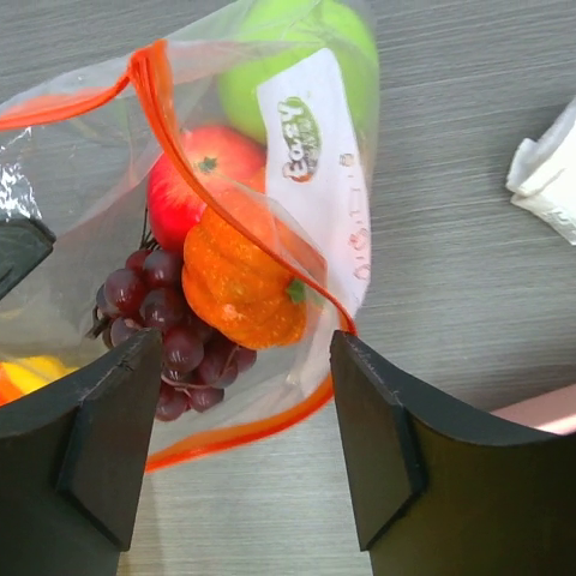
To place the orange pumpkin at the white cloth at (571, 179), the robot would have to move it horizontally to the right in the image.
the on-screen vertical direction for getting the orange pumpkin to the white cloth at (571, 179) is up
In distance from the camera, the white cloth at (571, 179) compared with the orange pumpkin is farther.
